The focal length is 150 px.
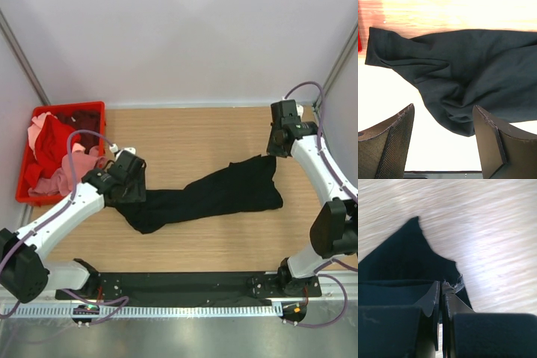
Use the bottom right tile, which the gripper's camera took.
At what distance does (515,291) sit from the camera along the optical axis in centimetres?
33.5

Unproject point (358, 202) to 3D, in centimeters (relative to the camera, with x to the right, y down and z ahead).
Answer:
(-16.7, -12.4, 26.7)

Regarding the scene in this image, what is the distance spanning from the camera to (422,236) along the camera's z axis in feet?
0.948

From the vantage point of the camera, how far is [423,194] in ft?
0.896

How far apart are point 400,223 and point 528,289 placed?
0.315 m

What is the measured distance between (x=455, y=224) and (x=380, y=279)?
0.190m

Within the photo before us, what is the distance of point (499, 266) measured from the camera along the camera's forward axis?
31.7 centimetres

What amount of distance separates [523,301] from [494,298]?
2.78 inches

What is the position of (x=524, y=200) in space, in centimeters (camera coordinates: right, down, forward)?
(15.3, -13.6, 29.0)

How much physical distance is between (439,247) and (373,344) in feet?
0.880

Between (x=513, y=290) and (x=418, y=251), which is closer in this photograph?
(x=418, y=251)

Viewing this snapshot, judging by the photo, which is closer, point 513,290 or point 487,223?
point 487,223

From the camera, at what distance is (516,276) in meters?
0.326

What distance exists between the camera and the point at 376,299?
0.314 meters

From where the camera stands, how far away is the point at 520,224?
0.985 feet

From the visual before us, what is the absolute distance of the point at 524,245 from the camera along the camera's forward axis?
12.26 inches

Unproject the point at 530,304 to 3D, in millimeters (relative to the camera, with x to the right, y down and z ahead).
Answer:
(196, 85, 346)

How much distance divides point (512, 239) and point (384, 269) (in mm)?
271

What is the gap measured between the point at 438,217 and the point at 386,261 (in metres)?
0.136

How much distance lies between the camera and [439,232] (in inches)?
11.46
